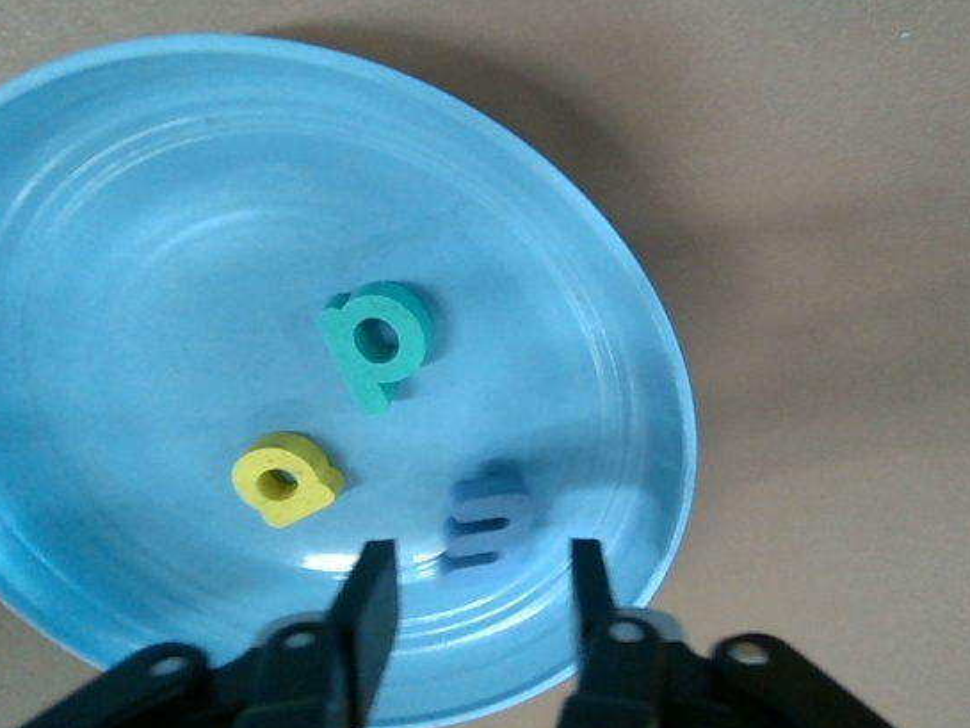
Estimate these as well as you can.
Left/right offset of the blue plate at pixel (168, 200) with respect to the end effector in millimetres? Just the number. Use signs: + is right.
-73
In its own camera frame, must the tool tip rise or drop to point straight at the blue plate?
up
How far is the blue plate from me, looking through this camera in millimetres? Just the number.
158
